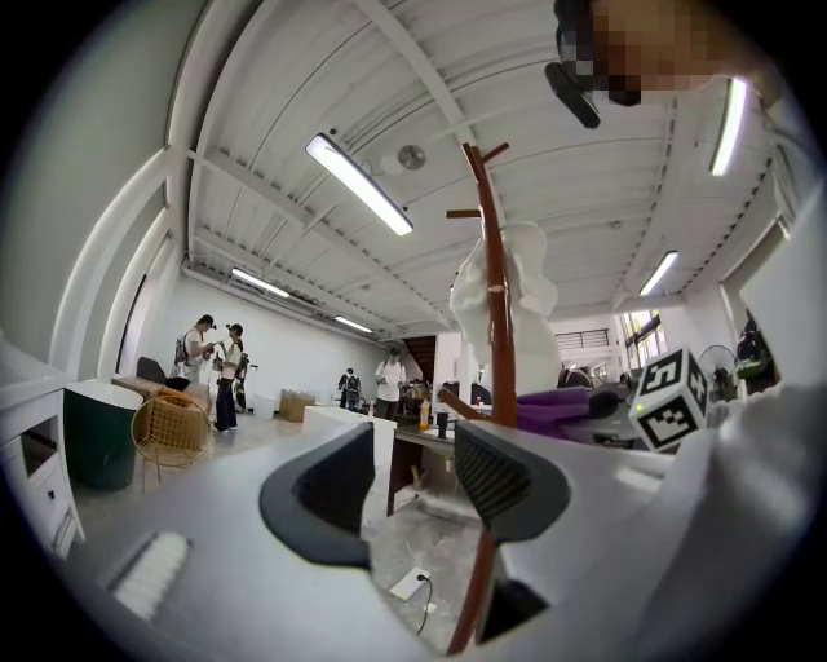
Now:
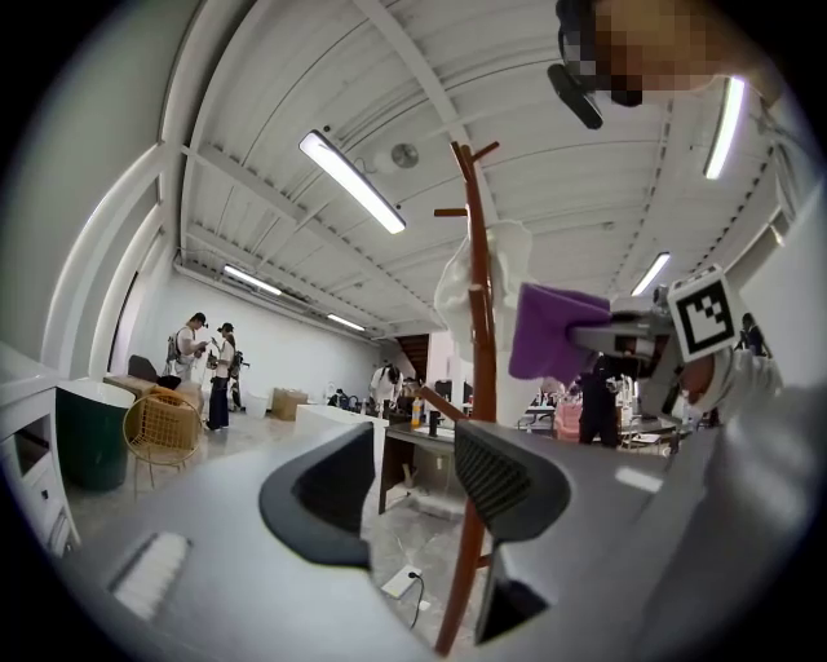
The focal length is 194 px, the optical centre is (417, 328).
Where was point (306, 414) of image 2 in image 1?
[314, 415]
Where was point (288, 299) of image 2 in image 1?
[296, 301]
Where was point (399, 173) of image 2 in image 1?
[406, 175]
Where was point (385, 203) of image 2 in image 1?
[392, 205]
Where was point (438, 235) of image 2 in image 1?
[445, 237]
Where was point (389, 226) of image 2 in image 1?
[396, 228]
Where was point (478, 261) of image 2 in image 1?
[494, 263]
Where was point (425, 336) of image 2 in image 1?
[432, 338]
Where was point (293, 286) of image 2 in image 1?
[301, 288]
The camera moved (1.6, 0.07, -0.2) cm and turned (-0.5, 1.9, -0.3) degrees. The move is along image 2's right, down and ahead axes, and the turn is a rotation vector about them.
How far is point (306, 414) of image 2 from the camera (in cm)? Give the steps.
Match in image 1: (314, 415)
Lens distortion: too large to triangulate
Estimated depth ≈ 254.8 cm
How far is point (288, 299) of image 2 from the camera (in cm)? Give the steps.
Match in image 1: (296, 301)
Lens distortion: too large to triangulate
Estimated depth ≈ 408.3 cm
